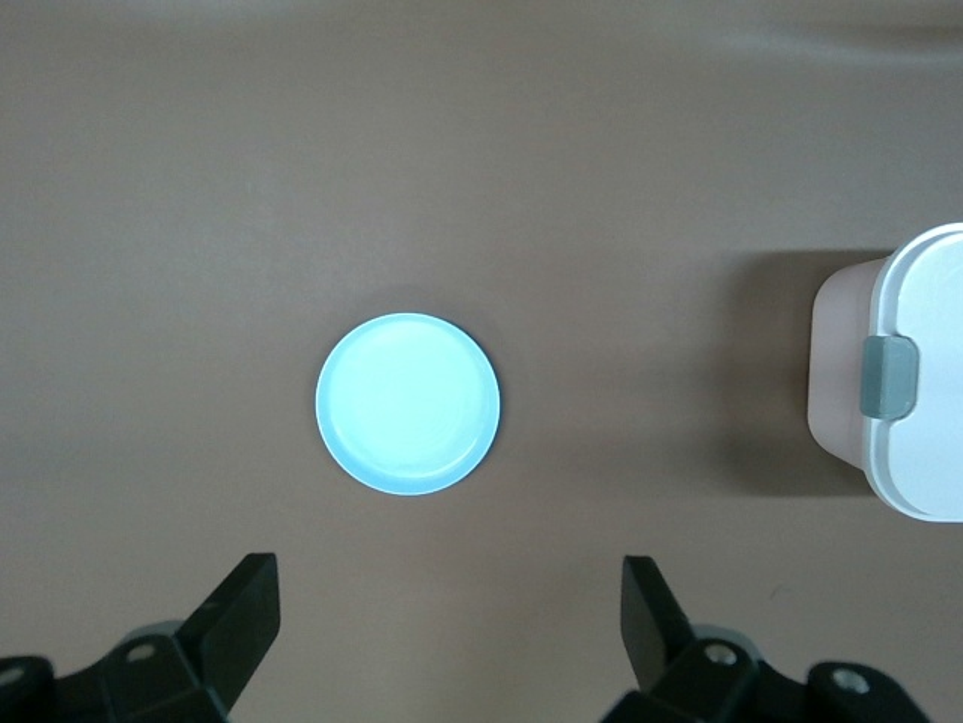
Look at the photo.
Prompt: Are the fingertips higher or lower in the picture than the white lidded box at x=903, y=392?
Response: In the picture, the fingertips appear lower than the white lidded box at x=903, y=392.

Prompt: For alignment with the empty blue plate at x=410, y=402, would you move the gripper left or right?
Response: It's left for the empty blue plate at x=410, y=402.

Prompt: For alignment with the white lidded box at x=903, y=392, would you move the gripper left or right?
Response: It's right for the white lidded box at x=903, y=392.

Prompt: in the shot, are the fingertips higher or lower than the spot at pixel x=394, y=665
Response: In the shot, the fingertips appear higher than the spot at pixel x=394, y=665.

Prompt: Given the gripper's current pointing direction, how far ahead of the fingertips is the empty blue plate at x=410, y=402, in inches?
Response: 17 in from the fingertips.

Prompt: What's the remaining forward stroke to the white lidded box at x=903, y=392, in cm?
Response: 29 cm or so.

